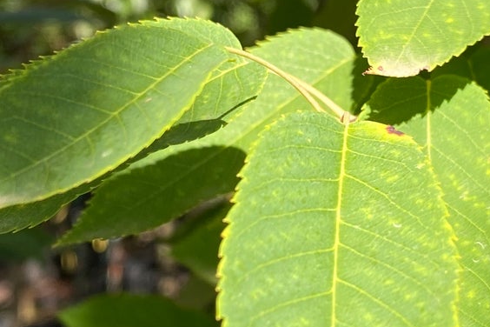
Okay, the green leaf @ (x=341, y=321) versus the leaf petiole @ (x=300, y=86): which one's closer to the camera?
The green leaf
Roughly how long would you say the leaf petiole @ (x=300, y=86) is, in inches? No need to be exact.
1 inch
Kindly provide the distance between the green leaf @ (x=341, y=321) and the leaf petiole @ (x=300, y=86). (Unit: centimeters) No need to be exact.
6 centimeters
